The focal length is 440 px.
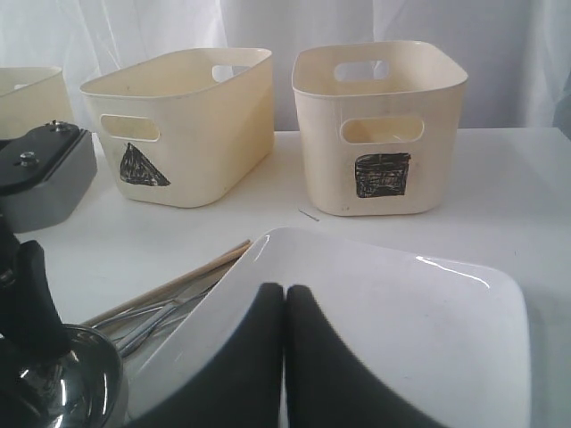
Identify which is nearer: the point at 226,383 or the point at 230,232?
the point at 226,383

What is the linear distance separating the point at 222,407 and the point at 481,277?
328 millimetres

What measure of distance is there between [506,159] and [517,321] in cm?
30.2

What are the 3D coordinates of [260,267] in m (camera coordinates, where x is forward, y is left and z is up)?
(0.389, 0.021, -0.063)

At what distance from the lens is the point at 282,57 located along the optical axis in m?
0.669

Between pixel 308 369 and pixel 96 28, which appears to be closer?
pixel 308 369

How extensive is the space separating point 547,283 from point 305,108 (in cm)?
25.1

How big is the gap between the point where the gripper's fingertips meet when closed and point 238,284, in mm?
254

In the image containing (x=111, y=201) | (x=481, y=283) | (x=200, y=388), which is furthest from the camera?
(x=111, y=201)

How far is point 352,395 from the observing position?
0.222ft

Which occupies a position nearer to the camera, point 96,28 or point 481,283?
point 481,283

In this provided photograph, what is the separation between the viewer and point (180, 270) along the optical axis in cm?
42.1

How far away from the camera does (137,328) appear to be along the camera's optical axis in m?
0.349

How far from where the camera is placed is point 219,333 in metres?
0.333

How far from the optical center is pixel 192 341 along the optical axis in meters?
0.320

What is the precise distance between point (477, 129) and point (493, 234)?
27.3 cm

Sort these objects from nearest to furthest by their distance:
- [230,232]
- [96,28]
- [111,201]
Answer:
[230,232], [111,201], [96,28]

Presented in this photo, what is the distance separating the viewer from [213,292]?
35.3 centimetres

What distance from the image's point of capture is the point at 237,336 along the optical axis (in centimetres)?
8.6

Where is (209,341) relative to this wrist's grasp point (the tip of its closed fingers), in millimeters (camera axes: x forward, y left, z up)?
(206, 55, -75)

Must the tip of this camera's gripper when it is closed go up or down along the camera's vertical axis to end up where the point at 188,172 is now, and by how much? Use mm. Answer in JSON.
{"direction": "up", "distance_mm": 59}

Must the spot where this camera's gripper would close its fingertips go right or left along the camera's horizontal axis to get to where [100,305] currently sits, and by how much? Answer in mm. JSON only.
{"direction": "left", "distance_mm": 161}

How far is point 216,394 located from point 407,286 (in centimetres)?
31.9

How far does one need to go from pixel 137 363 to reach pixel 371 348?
0.171 metres

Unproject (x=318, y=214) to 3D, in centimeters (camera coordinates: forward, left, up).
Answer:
(48.6, -3.7, -2.0)

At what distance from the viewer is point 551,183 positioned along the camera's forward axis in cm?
49.2

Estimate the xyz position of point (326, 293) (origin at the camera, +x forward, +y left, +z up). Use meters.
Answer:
(0.366, -0.035, -0.081)
